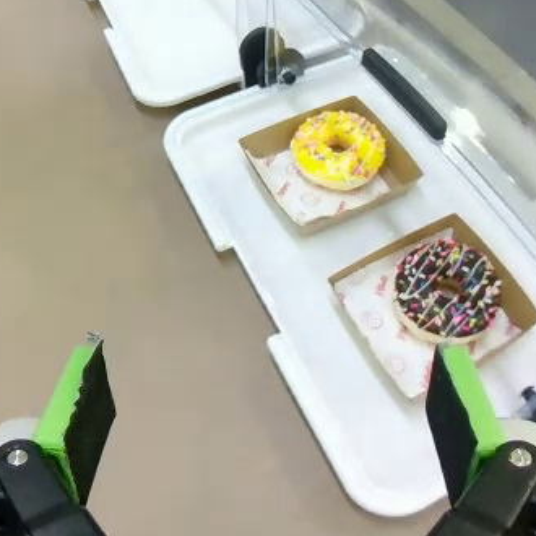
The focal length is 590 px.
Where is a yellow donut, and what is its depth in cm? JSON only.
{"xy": [338, 148], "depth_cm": 59.3}
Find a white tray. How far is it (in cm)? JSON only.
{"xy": [374, 437], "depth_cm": 42.7}
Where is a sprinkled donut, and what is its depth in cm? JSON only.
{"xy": [447, 283], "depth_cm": 46.6}
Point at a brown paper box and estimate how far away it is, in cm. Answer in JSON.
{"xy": [400, 172], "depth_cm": 57.2}
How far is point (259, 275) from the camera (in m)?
0.521
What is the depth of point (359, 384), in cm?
45.7
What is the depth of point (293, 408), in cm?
45.4
